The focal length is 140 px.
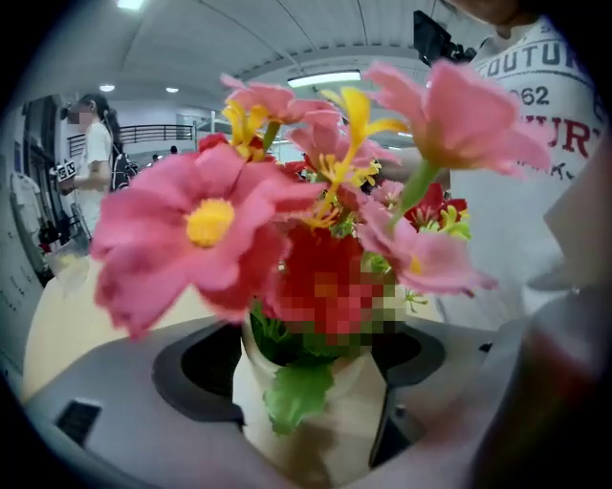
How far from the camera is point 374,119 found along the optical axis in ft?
11.98
